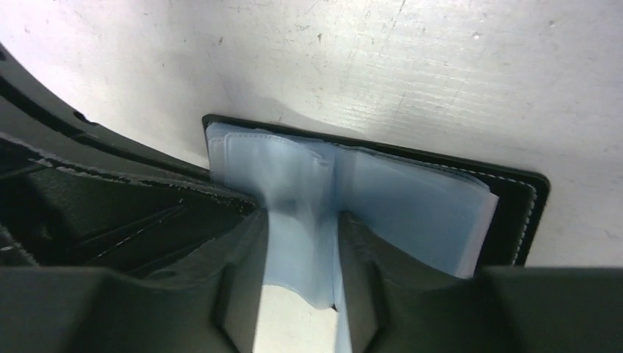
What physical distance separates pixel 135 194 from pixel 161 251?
0.030 meters

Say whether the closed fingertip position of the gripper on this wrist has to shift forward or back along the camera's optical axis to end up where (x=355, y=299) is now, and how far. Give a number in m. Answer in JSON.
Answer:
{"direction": "back", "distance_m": 0.052}

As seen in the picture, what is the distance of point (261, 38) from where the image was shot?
13.6 cm

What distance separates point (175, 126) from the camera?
20.0 centimetres

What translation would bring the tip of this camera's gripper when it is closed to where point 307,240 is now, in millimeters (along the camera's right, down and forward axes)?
(2, 13, 7)

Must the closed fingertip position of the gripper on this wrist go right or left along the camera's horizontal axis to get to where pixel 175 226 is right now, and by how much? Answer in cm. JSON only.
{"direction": "left", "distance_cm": 5.3}

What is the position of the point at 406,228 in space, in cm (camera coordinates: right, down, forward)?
(3.9, 2.1, 12.7)

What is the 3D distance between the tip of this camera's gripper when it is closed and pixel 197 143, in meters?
0.088

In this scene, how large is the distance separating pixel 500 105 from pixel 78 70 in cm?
28.3

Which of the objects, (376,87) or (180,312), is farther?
(376,87)

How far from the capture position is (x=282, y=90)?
0.465ft

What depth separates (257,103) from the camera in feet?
0.503

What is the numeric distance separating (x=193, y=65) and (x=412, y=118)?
0.117 m

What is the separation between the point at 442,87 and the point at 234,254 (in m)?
0.084

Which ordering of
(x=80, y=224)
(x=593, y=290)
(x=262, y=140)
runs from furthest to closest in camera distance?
1. (x=262, y=140)
2. (x=80, y=224)
3. (x=593, y=290)

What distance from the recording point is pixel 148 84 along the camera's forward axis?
0.197m

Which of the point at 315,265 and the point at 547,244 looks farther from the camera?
the point at 315,265

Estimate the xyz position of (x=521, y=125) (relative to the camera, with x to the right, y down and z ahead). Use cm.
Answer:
(6.5, -1.5, 9.6)

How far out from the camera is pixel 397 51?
107mm

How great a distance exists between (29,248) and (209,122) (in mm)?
102

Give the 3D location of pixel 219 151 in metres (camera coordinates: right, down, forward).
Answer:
(-0.046, -0.013, 0.164)

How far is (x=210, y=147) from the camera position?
16.7 centimetres

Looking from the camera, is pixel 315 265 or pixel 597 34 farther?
pixel 315 265

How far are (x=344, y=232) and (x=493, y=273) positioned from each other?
8.9 cm

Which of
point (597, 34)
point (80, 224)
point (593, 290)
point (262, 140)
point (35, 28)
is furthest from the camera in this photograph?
point (35, 28)

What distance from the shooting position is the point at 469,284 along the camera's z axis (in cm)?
3.7

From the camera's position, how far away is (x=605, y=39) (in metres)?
0.079
